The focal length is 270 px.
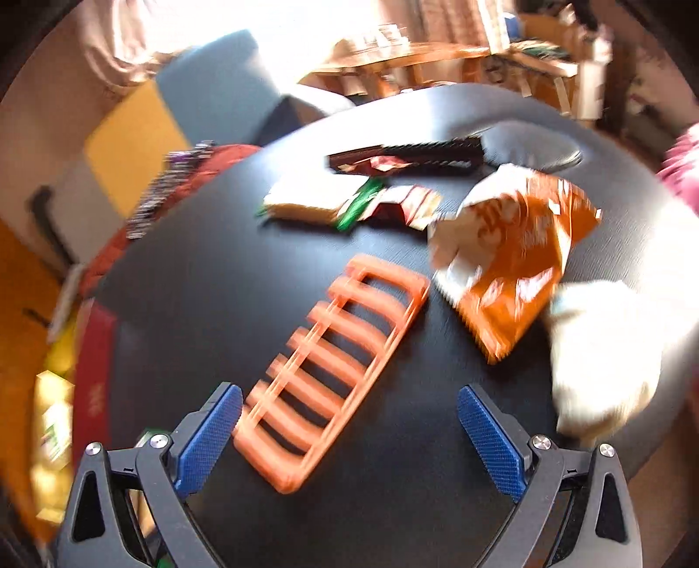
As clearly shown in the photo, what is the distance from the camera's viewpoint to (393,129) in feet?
0.902

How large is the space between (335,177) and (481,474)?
0.762ft

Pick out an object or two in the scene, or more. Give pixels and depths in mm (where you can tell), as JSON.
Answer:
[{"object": "white cloth", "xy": [607, 358]}, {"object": "dark chocolate bar", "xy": [406, 159], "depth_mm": 209}, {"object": "red wrapper", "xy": [402, 206], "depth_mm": 169}, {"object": "orange snack bag", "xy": [516, 257], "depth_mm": 106}, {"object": "orange rack", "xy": [332, 371], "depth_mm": 143}]

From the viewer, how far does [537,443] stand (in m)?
0.061

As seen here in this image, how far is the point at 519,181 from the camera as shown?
0.329 ft

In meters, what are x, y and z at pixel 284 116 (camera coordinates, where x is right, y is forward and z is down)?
(-0.216, 0.720, -0.635)

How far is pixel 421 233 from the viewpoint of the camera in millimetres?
175

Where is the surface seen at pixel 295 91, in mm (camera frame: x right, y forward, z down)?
(-160, 608, -646)

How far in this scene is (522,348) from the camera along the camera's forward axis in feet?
0.382

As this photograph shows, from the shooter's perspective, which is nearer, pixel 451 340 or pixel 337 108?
pixel 451 340

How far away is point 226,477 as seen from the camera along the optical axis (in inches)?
4.89

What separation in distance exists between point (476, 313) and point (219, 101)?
958mm

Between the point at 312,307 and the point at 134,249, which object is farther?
the point at 134,249

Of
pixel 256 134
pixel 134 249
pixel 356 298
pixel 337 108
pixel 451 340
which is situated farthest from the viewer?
pixel 256 134

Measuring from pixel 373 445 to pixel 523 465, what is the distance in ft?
0.248

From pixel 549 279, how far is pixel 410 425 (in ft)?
0.308

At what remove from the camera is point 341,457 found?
11.7cm

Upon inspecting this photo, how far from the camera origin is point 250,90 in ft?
2.026
